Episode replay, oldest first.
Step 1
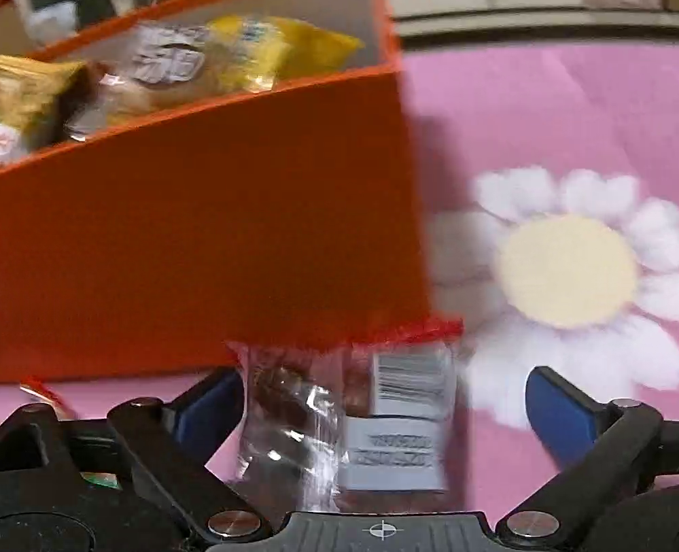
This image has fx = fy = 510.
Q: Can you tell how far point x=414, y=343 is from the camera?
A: about 6.3 inches
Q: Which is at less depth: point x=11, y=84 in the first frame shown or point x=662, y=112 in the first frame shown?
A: point x=11, y=84 in the first frame shown
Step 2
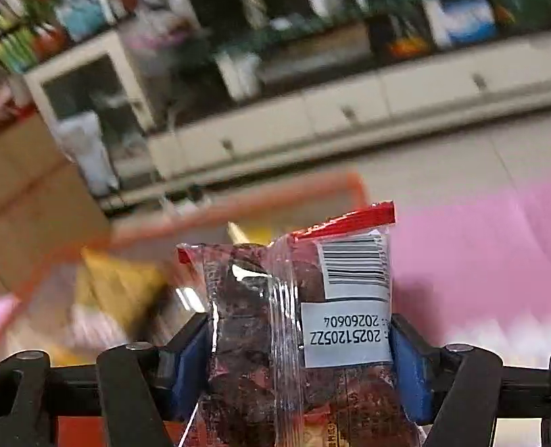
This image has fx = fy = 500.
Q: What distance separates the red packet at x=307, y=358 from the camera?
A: about 4.9 inches
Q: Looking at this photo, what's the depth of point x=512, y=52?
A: about 51.0 inches
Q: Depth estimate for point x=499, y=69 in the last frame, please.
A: about 52.5 inches
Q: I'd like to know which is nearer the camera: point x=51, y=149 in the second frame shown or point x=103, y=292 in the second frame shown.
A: point x=103, y=292 in the second frame shown
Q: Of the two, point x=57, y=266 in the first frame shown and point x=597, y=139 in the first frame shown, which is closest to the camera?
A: point x=57, y=266 in the first frame shown
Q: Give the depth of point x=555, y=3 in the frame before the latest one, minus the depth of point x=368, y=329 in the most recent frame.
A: 42.0 inches
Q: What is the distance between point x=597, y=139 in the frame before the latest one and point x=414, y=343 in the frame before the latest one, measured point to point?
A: about 7.0 inches
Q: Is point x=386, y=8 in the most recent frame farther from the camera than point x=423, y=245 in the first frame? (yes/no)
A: yes
